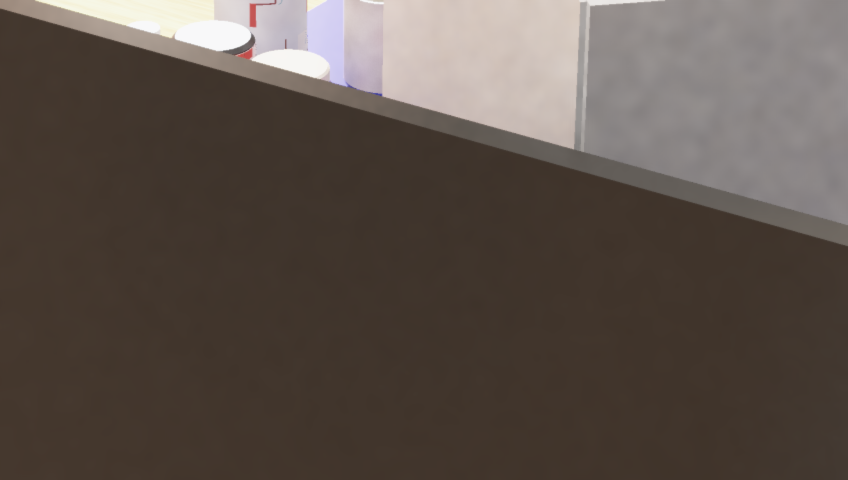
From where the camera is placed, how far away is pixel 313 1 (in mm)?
4542

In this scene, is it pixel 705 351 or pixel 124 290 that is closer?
pixel 705 351

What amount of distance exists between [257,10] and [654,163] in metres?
1.214

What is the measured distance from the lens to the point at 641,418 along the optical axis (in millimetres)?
1525

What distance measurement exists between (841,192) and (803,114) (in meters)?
0.054

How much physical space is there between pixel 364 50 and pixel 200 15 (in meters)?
1.774

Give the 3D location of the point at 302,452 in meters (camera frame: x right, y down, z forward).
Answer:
(-0.068, 0.119, 1.664)

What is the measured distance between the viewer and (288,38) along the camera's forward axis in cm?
274.4

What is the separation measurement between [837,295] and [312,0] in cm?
316.1

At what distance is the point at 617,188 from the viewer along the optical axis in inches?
58.10

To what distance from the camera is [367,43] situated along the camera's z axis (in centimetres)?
273.9

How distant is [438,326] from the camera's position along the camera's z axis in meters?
1.574

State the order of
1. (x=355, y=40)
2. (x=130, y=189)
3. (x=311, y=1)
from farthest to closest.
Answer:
1. (x=311, y=1)
2. (x=355, y=40)
3. (x=130, y=189)

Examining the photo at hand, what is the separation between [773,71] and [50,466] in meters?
0.522

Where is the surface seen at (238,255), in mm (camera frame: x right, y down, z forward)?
(-102, 9, 1631)

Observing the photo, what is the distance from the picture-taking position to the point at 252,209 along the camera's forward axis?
1.612 m

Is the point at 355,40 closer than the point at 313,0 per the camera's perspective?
Yes

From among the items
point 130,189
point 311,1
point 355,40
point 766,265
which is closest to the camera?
point 766,265

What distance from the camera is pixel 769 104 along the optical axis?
60.93 inches

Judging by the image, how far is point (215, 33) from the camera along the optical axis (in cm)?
260.1

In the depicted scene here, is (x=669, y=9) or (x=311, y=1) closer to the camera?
(x=669, y=9)

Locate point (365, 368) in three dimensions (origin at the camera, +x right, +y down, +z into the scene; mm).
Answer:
(-32, 70, 1614)

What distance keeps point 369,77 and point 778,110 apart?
1229 mm
